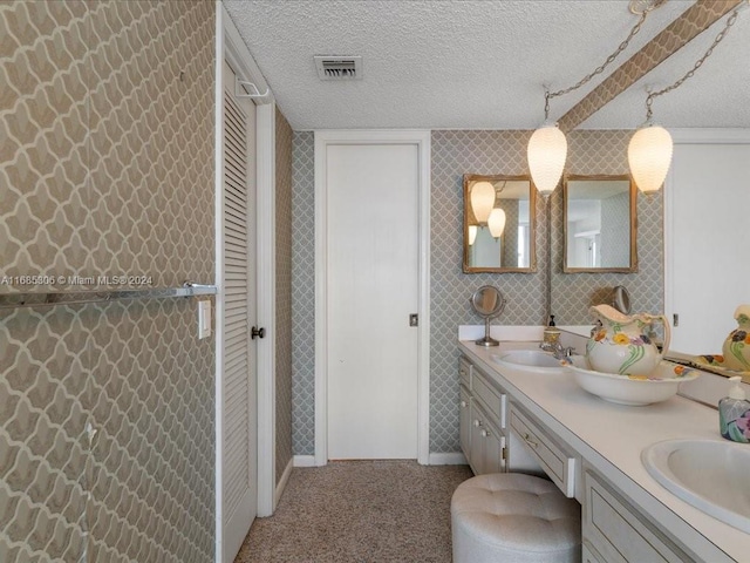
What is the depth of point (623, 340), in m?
1.299
